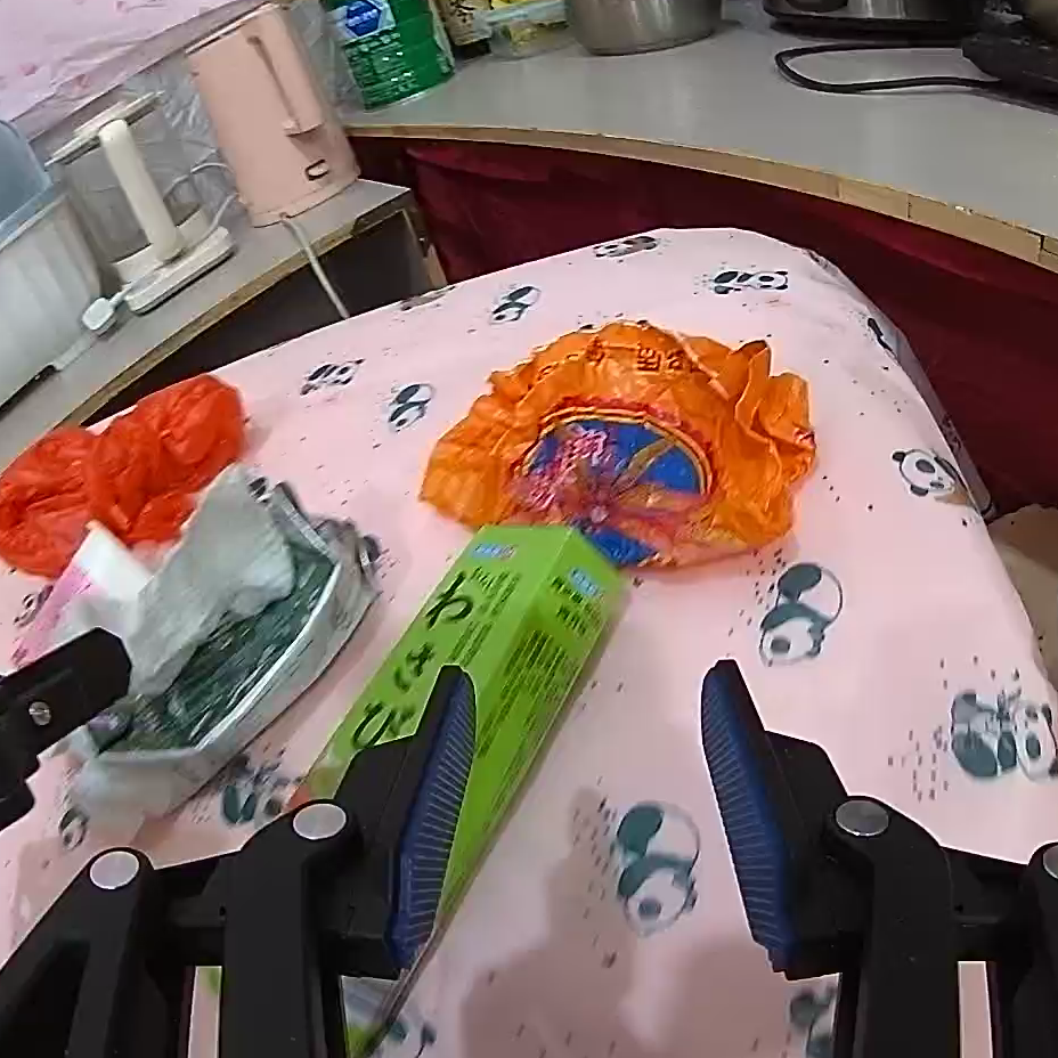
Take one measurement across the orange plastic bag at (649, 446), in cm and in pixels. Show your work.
True size ≈ 11.9 cm
Endpoints: (465, 416), (805, 472)
Apparent size = √((805 − 465)² + (472 − 416)²) = 345 px
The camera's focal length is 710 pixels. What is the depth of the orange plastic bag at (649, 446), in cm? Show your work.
Distance from the camera = focal length × true size / apparent size = 710 × 11.9 / 345 = 24.5 cm
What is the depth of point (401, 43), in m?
0.691
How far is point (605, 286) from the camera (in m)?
0.339
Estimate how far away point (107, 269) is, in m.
0.644
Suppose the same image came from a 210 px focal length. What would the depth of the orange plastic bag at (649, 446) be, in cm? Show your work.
Distance from the camera = focal length × true size / apparent size = 210 × 11.9 / 345 = 7.2 cm
